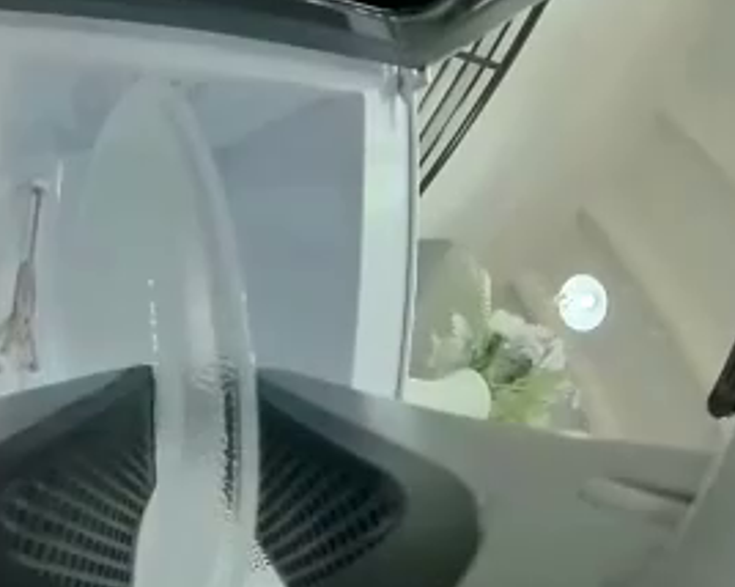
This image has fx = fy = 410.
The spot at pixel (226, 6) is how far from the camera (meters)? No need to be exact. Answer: 0.12
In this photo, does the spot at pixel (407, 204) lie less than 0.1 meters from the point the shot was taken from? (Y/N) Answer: N
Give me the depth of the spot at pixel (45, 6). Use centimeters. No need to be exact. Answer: 10
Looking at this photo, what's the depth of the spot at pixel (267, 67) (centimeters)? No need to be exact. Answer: 17
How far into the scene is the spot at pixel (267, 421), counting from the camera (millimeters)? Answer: 104
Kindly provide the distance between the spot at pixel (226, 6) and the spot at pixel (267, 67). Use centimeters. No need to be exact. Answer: 5
